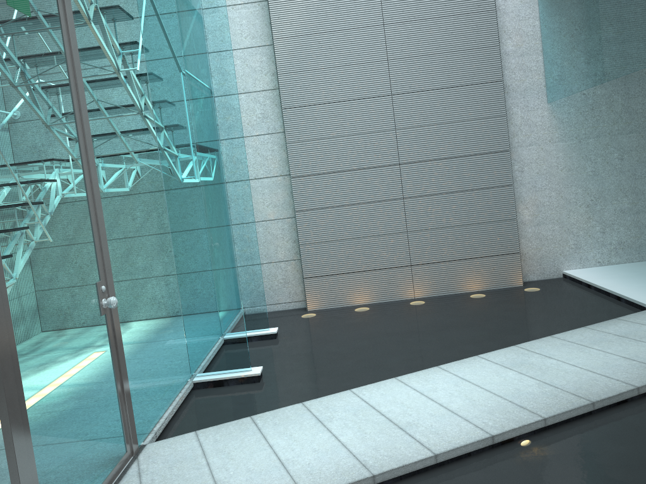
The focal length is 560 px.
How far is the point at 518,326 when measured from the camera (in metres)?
3.90

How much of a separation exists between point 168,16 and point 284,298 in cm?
287

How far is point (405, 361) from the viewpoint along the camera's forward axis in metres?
3.47

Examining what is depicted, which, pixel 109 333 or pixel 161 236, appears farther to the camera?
pixel 161 236

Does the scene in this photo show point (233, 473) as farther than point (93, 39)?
No

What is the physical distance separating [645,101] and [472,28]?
1758mm

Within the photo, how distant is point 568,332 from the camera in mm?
3450

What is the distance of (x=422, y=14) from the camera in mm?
4942

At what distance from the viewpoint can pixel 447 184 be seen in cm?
505

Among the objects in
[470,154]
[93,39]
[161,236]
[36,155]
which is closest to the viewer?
[36,155]

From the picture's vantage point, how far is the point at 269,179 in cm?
527

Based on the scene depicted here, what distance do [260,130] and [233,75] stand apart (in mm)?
1011

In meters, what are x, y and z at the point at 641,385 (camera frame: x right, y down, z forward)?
(1.46, 0.75, 2.57)

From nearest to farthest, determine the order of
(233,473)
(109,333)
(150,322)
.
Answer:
1. (233,473)
2. (109,333)
3. (150,322)

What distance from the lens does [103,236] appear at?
8.00 feet

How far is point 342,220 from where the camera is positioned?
16.7 feet

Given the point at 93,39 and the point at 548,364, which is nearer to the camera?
the point at 93,39

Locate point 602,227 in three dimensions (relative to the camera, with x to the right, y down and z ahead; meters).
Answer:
(2.62, 0.04, 5.23)

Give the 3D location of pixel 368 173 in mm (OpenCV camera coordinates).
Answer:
(409, -445, 5066)

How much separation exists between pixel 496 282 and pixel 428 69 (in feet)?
6.62

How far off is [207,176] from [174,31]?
88 centimetres

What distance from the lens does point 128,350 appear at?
2.57 metres

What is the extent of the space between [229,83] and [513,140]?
2667 mm
